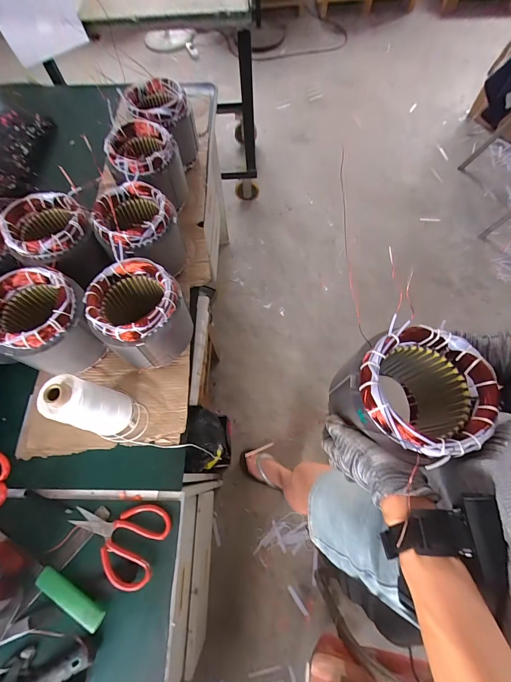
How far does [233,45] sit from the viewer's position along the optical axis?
1.864 metres

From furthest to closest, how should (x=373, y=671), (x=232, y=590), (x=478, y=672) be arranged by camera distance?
(x=232, y=590)
(x=373, y=671)
(x=478, y=672)

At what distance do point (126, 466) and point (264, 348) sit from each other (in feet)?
3.063

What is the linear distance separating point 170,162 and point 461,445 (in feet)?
2.323

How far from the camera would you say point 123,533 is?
48.6cm

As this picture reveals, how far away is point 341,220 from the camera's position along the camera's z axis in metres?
1.654

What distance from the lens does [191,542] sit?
2.494ft

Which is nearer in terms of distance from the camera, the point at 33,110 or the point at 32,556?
the point at 32,556

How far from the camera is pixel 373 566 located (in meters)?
0.399

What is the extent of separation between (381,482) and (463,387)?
153 millimetres

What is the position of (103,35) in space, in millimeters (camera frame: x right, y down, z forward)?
(-462, -925, 924)

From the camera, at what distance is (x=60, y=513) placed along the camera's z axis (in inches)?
19.93

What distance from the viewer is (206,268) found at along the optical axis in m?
0.697

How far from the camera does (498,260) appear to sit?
1532mm

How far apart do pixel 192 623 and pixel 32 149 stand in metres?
1.256

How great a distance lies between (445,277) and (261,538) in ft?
4.893

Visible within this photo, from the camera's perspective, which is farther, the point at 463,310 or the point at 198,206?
the point at 463,310

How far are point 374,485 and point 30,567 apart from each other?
538 mm

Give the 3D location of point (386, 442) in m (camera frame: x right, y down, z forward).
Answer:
(0.144, 0.111, 0.333)

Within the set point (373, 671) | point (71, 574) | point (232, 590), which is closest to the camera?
point (71, 574)

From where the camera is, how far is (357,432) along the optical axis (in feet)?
1.126

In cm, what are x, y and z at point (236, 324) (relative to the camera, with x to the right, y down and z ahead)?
(-8.8, -7.6, 142.6)

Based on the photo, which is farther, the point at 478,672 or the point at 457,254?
the point at 457,254
